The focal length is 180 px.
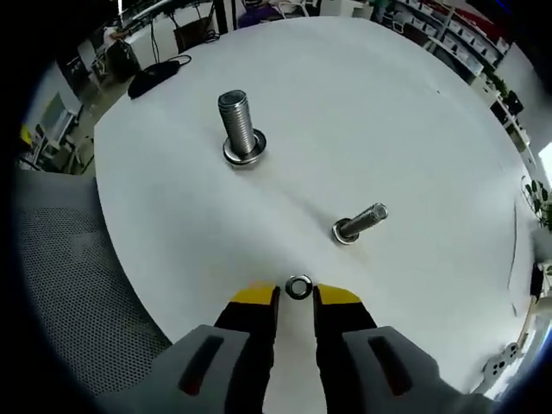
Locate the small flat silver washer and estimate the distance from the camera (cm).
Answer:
[298,287], 12.2 cm

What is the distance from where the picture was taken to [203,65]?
0.714ft

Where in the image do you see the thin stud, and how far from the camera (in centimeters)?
(360,223), 9.7 centimeters

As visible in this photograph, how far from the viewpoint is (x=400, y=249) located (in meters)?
0.133

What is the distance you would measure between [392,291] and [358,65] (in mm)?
333

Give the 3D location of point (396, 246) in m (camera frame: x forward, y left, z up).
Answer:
(0.134, -0.093, -0.034)

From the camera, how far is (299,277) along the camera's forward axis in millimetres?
122

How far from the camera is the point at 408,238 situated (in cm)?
13.6

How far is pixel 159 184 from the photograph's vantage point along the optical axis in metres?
0.145

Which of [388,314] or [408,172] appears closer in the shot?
[388,314]

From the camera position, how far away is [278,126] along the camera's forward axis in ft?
0.551

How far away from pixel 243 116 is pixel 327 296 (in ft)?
0.388

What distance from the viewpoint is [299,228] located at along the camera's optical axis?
137 mm

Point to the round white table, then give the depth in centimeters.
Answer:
(414, 103), 20.4 centimeters

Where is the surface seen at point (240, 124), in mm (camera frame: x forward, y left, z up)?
(109, 31, 54)

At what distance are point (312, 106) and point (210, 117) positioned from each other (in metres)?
0.115

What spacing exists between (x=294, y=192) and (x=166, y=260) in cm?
12.3

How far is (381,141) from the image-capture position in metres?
0.169

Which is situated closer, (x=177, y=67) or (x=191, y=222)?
(x=191, y=222)

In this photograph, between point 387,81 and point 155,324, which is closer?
point 155,324
